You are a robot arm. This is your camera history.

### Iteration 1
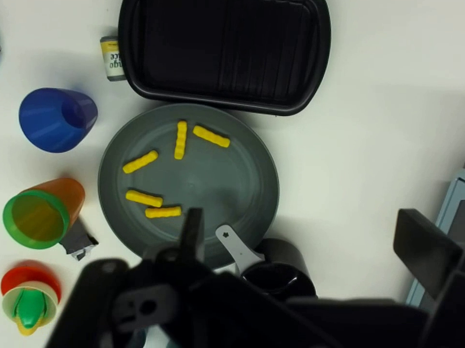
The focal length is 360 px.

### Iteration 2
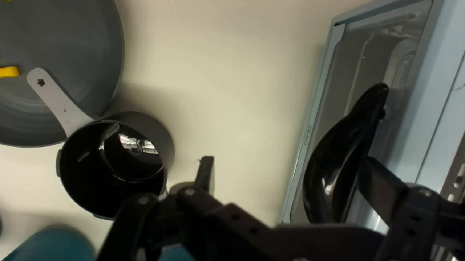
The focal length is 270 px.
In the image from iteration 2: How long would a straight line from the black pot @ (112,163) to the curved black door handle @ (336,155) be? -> 30.5 centimeters
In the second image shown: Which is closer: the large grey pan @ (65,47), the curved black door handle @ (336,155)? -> the curved black door handle
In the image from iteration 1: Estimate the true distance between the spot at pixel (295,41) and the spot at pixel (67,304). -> 43.6 centimeters
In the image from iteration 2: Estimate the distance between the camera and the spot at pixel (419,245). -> 7.8 centimeters
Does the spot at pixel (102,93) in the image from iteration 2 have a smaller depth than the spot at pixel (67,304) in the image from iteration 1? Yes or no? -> no
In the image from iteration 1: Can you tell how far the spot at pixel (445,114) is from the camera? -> 49.0 centimeters
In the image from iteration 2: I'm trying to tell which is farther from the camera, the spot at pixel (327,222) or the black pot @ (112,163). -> the black pot @ (112,163)
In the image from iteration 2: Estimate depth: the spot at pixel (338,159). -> 17.8 centimeters
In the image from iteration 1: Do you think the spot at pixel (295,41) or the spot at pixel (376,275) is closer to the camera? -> the spot at pixel (295,41)
